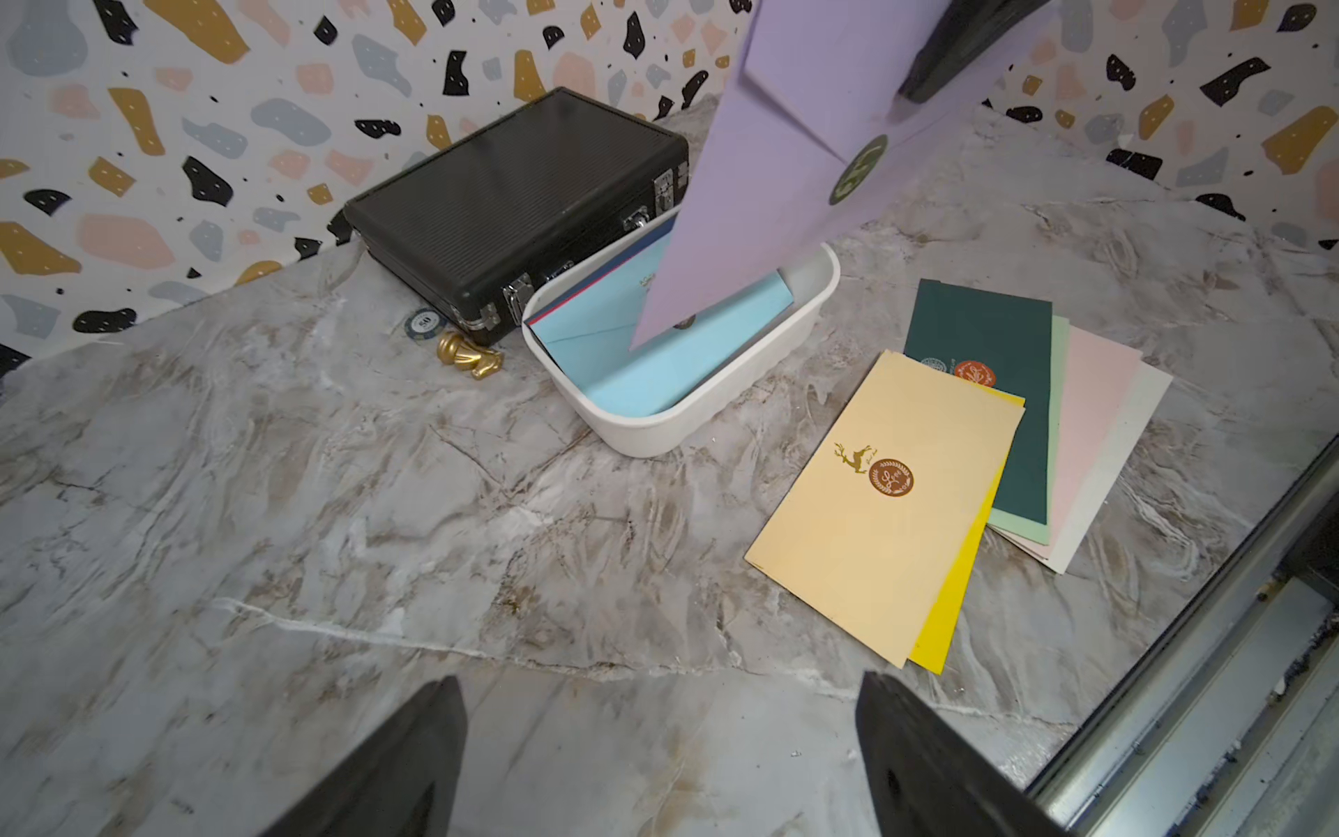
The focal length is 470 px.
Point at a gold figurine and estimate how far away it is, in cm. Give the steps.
Location: (470, 353)
Edge pixels: (438, 342), (498, 371)
Size in the image = sqrt((498 - 438)**2 + (371 - 342)**2) = 67 px
Real size ~ 5.6 cm
Distance from the camera = focal length * real size / size in the image = 470 * 5.6 / 67 = 39.3 cm
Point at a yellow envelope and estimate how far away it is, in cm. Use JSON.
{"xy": [942, 623], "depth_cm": 29.4}
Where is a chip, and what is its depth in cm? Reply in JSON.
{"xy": [423, 321], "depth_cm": 44.1}
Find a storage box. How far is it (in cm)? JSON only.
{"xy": [690, 421], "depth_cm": 33.7}
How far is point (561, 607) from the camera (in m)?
0.308
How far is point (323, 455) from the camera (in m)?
0.372
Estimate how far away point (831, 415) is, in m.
0.377
